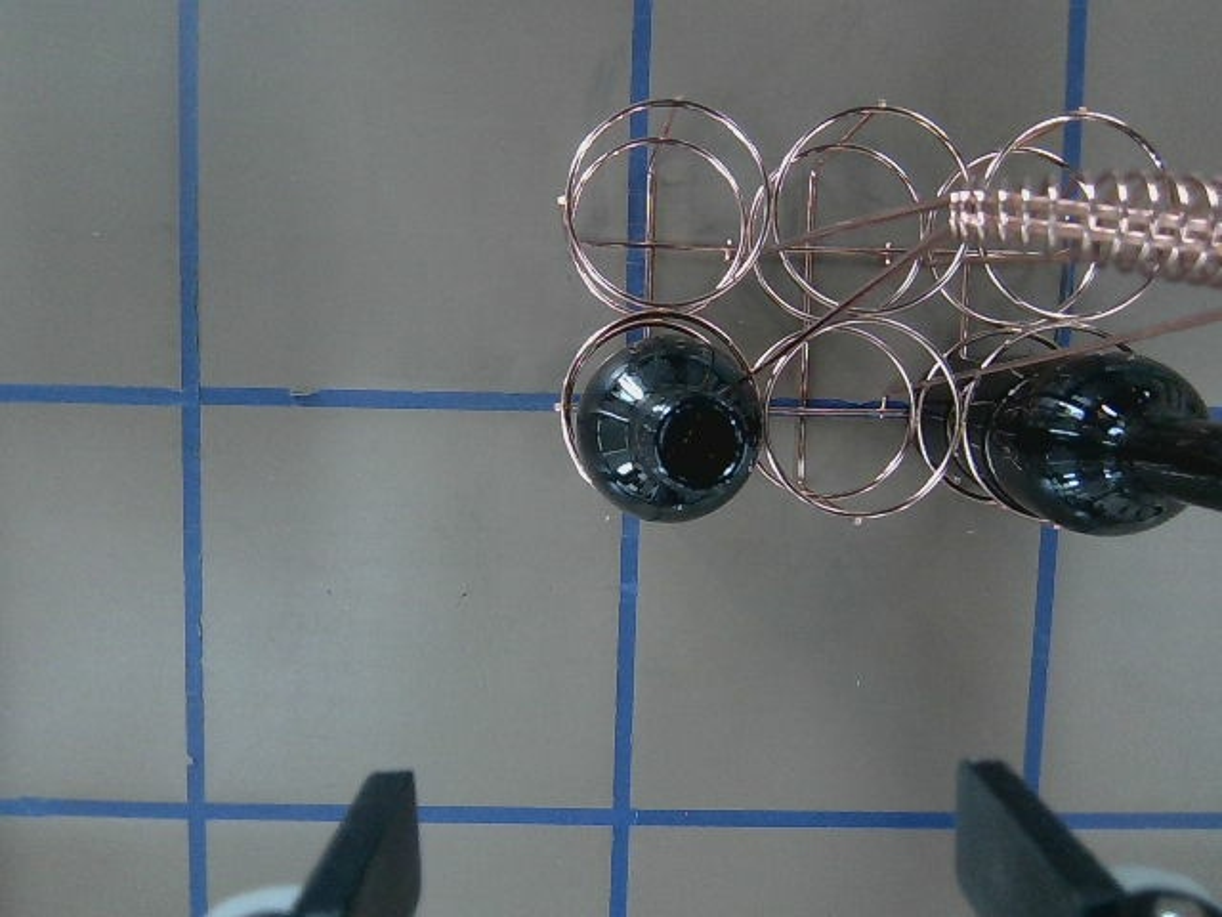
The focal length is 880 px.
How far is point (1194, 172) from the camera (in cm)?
48.5
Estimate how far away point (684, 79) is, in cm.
47.5
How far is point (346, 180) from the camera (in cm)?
47.6
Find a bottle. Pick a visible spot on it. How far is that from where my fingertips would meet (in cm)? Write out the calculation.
Where the fingertips would meet: pixel (682, 784), depth: about 16.0 cm
Bottle: pixel (669, 411), depth: about 23.7 cm
Forward = object depth - fingertip depth = 23.7 - 16.0 = 7.7 cm
Right of the fingertips: about 0.2 cm
Down from the fingertips: about -7.1 cm
Straight-line distance = sqrt(forward^2 + right^2 + down^2) = sqrt(7.7^2 + 0.2^2 + (-7.1)^2) = 10.5 cm
